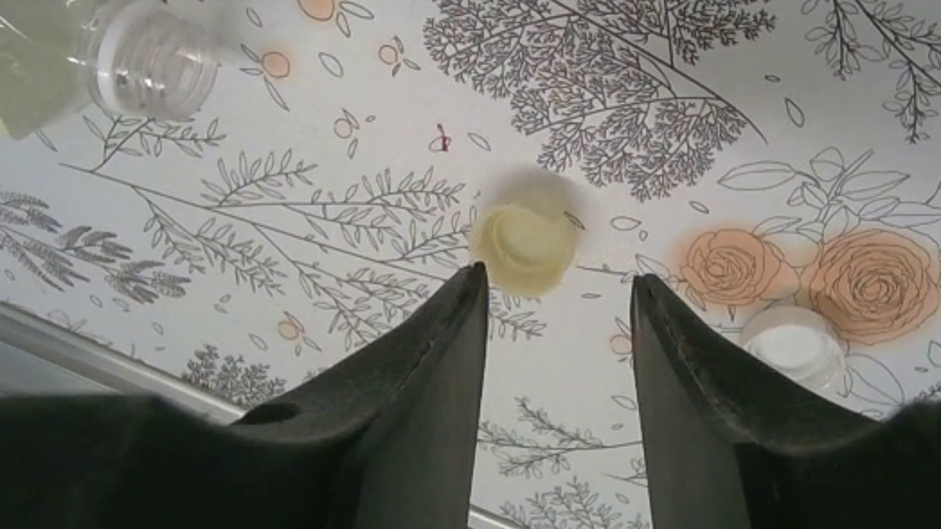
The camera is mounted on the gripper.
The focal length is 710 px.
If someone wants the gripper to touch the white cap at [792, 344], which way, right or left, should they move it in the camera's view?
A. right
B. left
A.
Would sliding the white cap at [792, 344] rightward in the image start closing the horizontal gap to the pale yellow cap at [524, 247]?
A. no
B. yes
A.
